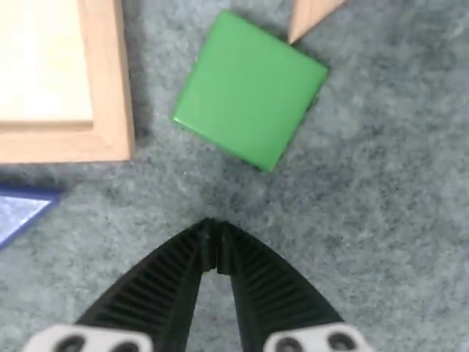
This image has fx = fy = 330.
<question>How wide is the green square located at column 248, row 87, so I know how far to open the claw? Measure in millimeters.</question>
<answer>About 34 millimeters.</answer>
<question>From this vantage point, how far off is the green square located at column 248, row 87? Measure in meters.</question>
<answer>About 0.096 meters.</answer>
